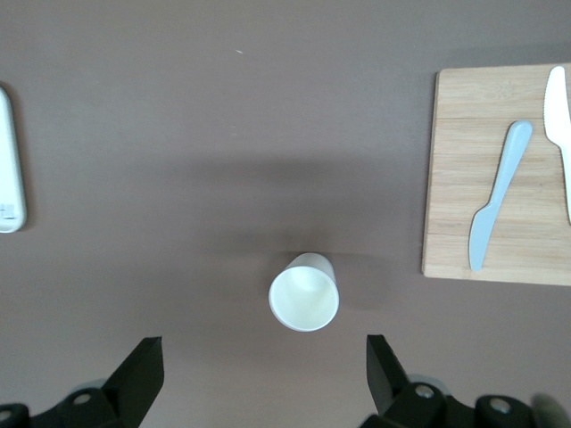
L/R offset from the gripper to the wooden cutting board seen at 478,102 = 21.9 centimetres to the right.
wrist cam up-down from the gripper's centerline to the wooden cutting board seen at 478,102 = 15.7 centimetres up.
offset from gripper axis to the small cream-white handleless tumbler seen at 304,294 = 3.5 centimetres to the right, 7.5 centimetres down.
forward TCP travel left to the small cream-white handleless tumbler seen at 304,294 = 27.4 centimetres.
